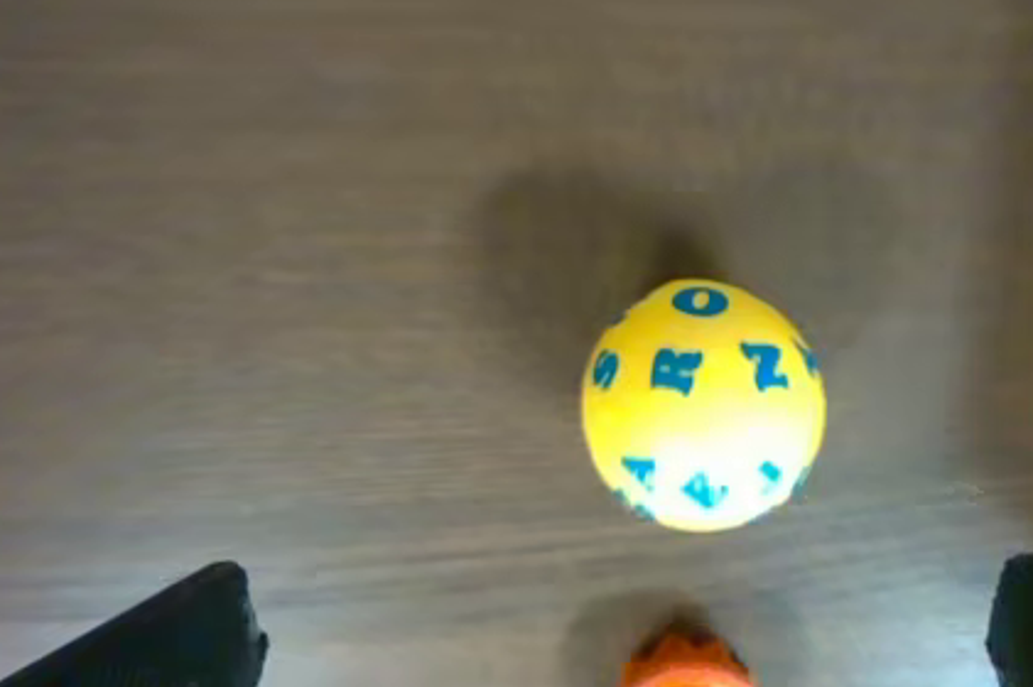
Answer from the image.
Which way should the yellow ball slide to get closer to the centre of the photo, left or right? -> Left.
To get the yellow ball more centred, should the arm rotate the camera a bit left? -> No.
